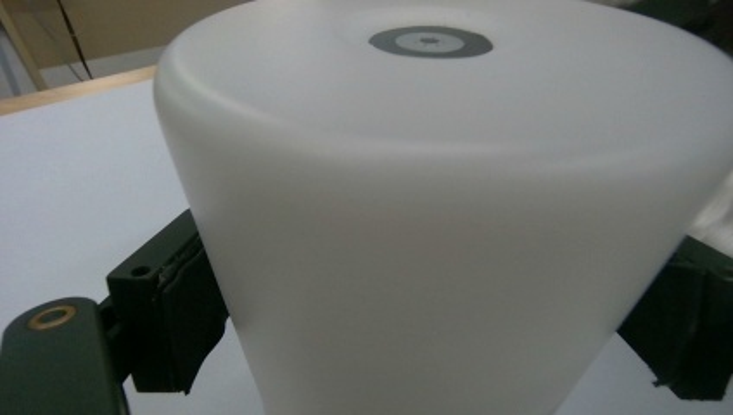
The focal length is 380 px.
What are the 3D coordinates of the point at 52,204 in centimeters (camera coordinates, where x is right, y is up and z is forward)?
(-19.0, 0.2, 22.5)

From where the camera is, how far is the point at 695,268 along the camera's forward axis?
65 millimetres

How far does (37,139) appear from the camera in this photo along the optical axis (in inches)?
10.98

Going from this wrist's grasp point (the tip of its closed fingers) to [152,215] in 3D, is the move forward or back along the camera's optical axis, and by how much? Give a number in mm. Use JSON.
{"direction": "forward", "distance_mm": 109}

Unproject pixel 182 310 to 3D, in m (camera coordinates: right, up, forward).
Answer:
(-0.035, -0.019, 0.070)

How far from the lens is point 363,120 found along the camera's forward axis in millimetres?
43

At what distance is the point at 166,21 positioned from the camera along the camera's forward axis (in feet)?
4.380

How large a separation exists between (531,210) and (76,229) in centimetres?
25.0

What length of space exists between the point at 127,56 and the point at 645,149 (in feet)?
5.414

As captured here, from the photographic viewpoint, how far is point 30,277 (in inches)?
7.28

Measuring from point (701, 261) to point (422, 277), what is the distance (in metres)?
0.057

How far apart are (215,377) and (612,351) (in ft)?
0.561

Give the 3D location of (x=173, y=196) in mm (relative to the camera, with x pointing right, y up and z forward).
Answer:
(-121, 7, 234)

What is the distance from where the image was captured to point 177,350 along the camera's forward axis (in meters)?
0.070

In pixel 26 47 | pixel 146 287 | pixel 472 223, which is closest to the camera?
pixel 472 223

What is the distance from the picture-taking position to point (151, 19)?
1.305 metres

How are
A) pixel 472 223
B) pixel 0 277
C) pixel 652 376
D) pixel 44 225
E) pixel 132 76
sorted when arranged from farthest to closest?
1. pixel 132 76
2. pixel 44 225
3. pixel 0 277
4. pixel 652 376
5. pixel 472 223

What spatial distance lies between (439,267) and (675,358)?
6.2 cm

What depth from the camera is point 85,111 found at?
31.2 cm

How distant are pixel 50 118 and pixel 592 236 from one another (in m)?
0.392

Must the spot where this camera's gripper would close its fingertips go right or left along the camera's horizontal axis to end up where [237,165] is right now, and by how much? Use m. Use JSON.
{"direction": "left", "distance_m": 0.025}

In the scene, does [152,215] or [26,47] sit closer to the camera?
[152,215]

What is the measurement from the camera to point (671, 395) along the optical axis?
15.2cm

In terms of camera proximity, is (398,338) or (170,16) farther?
(170,16)

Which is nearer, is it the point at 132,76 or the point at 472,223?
the point at 472,223

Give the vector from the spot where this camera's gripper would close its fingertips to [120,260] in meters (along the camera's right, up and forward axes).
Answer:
(-0.138, -0.025, 0.083)

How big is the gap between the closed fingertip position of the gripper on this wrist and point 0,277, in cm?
20.7
